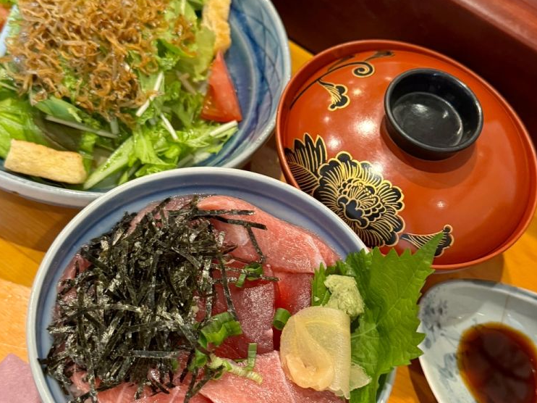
Prompt: How wide is the red lacquer lidded bowl at pixel (409, 150) from the gripper's point of view?
a. 3.1 inches b. 4.9 inches c. 1.9 inches
Response: b

Prompt: Which of these is closer to the viewer: the tuna rice bowl at pixel (220, 338) or the mizuna greens?
a. the tuna rice bowl b. the mizuna greens
Response: a

